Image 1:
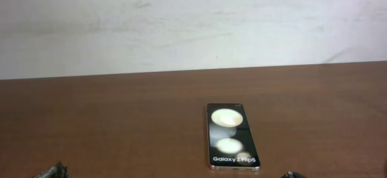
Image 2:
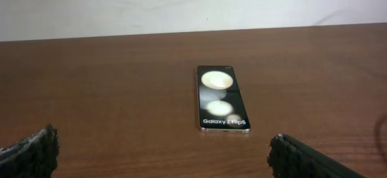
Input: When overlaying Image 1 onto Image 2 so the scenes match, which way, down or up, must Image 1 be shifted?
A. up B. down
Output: A.
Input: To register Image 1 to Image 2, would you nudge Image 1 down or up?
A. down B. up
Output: B.
